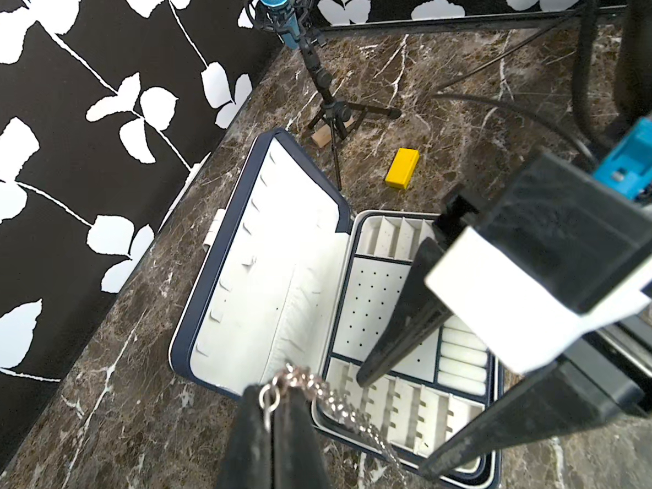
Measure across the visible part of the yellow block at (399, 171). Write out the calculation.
Physical size ≈ 6.2 cm
Edges: (394, 187), (409, 149)
Size in pixels = √((409 - 394)² + (187 - 149)²) = 41 px
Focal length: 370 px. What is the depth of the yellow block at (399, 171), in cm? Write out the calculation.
Depth = focal length × physical size / size in pixels = 370 × 6.2 / 41 = 56.0 cm
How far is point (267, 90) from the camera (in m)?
0.833
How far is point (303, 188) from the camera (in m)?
0.435
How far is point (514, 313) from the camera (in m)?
0.091
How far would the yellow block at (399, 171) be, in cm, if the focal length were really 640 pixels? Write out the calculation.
Depth = focal length × physical size / size in pixels = 640 × 6.2 / 41 = 96.8 cm
